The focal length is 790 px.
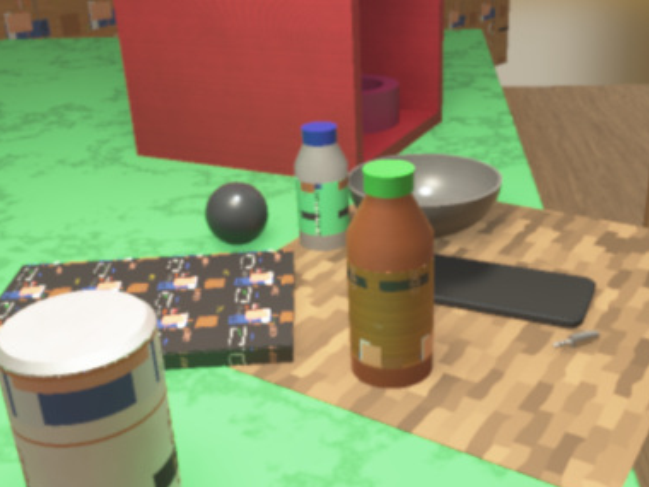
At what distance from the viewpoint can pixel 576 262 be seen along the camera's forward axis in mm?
646

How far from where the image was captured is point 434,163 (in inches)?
30.43

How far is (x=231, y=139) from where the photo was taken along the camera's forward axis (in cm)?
89.6

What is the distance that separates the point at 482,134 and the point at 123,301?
69.2 cm

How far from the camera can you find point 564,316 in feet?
1.80

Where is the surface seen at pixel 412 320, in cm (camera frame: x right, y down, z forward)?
(5.4, 4.7, 47.8)

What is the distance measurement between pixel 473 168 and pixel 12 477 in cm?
48.5

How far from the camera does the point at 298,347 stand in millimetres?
547

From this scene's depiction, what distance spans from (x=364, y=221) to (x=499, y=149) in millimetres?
510

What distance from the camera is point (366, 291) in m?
0.47

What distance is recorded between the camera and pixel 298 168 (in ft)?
2.20

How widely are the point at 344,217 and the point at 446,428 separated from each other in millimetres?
268

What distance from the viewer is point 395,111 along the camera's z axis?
97.1cm

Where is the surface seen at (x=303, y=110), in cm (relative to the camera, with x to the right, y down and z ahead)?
(-2.2, -14.1, 83.6)

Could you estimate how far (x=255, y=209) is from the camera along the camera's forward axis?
26.99 inches

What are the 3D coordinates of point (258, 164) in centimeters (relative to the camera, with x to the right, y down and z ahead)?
(-7.4, -8.9, 89.2)
